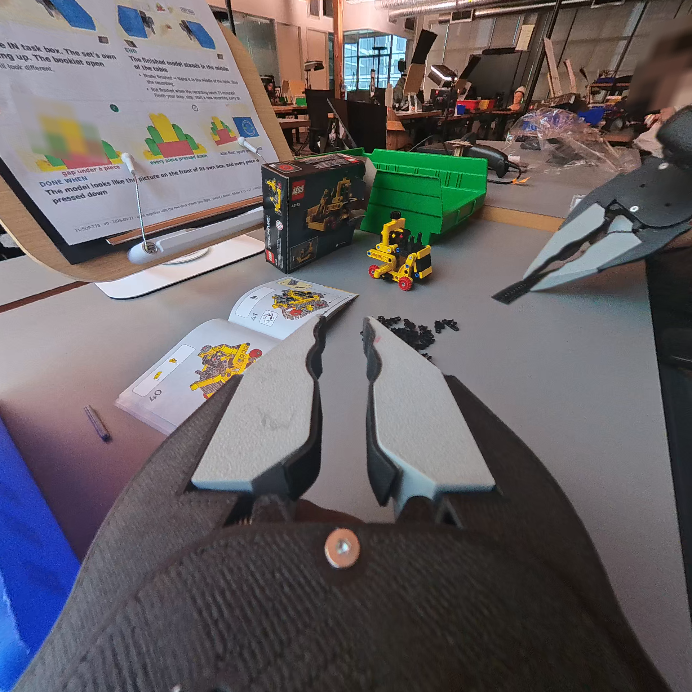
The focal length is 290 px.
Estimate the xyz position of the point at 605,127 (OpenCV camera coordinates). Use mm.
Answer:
(1840, -1546, 2057)

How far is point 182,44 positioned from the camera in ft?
1.06

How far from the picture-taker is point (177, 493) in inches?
2.43

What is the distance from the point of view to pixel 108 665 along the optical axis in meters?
0.04

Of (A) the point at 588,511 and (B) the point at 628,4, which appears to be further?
(B) the point at 628,4

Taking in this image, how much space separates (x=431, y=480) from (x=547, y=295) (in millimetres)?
380

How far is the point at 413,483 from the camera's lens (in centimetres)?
6.6

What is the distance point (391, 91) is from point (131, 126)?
4.17 m

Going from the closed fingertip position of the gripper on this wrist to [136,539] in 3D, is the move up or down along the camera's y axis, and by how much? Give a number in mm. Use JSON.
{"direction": "down", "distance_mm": 51}

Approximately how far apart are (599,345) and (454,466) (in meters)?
0.31

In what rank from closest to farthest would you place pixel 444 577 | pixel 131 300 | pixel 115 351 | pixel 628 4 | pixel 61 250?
pixel 444 577, pixel 61 250, pixel 115 351, pixel 131 300, pixel 628 4

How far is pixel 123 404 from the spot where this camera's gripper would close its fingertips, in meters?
0.19

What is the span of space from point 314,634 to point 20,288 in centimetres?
52.3

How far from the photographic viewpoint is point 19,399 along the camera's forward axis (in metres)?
0.23

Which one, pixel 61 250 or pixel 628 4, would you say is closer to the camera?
pixel 61 250

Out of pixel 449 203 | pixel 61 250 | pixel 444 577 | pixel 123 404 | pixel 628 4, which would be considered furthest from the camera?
pixel 628 4

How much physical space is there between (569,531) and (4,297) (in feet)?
1.76

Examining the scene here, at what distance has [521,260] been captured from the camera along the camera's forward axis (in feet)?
1.42

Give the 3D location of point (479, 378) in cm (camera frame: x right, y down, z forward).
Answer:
(11.4, 2.8, 24.8)

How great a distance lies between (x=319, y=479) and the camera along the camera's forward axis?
0.18 m

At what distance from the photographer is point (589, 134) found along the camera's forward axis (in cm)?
66.2

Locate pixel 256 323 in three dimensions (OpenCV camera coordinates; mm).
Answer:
(-91, -23, 296)

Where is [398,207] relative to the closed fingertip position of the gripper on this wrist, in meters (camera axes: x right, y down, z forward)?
(0.084, -0.204, 0.308)

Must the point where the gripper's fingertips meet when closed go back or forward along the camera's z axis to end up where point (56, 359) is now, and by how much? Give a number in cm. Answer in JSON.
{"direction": "forward", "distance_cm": 11.2}

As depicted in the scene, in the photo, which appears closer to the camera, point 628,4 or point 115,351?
point 115,351

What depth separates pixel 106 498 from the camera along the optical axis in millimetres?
172
